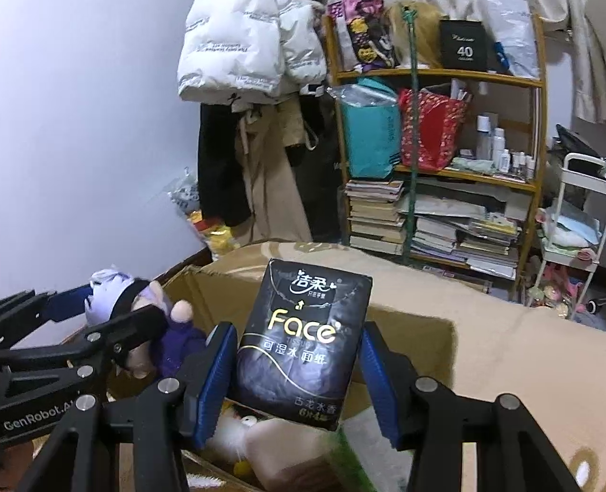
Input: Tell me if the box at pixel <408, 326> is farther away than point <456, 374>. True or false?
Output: False.
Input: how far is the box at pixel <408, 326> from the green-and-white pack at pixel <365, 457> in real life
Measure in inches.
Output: Around 4 inches.
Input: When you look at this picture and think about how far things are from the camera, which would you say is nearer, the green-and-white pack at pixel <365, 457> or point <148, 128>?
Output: The green-and-white pack at pixel <365, 457>.
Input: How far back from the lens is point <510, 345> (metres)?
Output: Around 0.27 metres.
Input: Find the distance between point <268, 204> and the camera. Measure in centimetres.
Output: Around 113 centimetres.
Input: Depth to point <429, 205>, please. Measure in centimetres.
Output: Around 94 centimetres.
